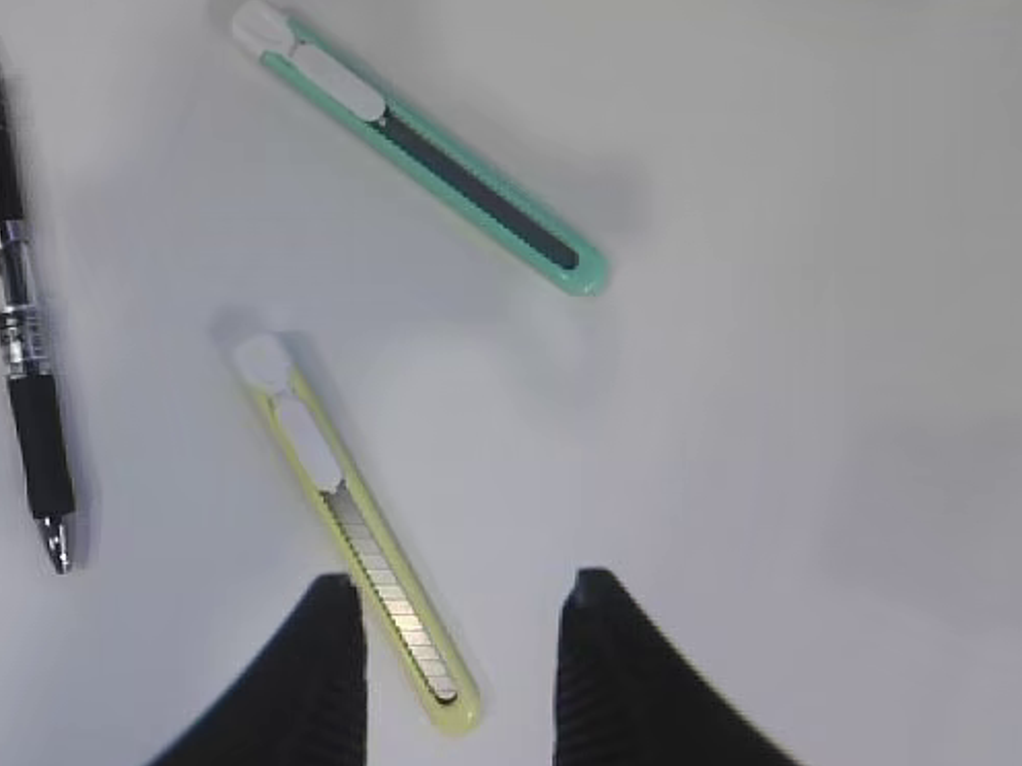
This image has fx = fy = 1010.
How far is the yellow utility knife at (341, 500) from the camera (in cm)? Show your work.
Real span ~ 12.6 cm
Endpoints: (251, 340), (469, 728)
Span in the image = sqrt((469 - 251)**2 + (728 - 340)**2) = 445 px
Depth = focal length * real span / span in the image = 1010 * 12.6 / 445 = 28.6 cm
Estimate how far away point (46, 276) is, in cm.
28.4
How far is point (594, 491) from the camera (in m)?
0.30
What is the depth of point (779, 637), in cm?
30.8
